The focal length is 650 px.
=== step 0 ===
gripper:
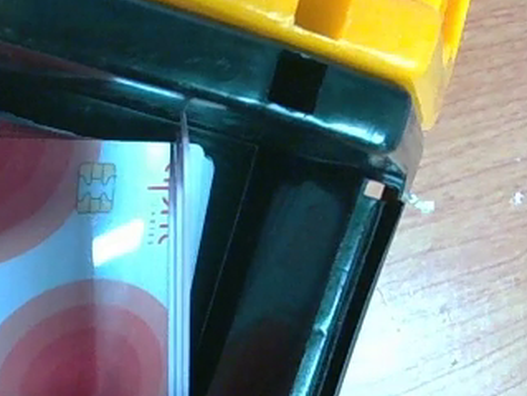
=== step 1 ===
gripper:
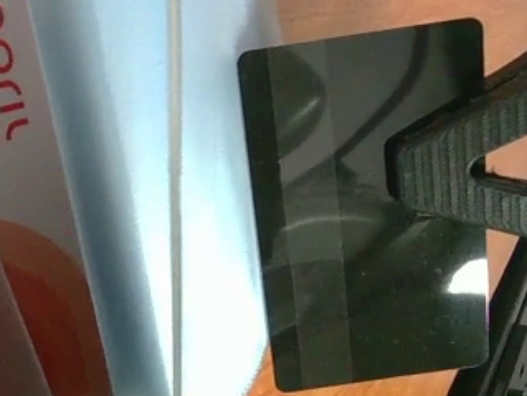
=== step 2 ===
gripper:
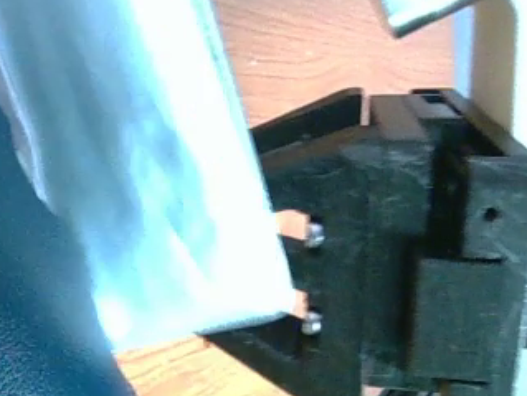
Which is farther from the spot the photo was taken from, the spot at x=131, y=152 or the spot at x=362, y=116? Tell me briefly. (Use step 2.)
I'd go with the spot at x=362, y=116.
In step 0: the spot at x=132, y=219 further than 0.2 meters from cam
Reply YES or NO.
NO
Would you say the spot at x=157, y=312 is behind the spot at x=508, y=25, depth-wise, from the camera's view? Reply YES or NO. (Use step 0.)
NO
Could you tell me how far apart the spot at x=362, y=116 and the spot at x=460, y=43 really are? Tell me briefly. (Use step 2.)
approx 0.517 meters
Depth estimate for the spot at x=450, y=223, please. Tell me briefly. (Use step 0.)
I'd estimate 0.199 meters.
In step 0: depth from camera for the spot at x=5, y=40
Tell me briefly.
About 0.072 meters.
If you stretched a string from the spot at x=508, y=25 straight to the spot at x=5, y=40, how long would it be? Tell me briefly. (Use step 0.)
Just about 0.161 meters.
